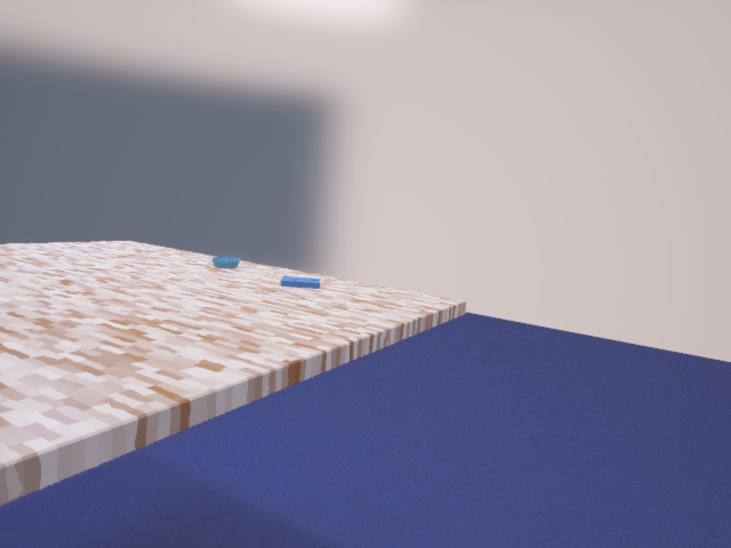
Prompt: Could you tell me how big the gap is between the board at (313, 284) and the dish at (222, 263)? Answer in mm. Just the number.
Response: 183

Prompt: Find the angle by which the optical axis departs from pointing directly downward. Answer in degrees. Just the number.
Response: 82

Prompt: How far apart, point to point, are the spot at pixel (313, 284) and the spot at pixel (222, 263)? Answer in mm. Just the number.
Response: 288

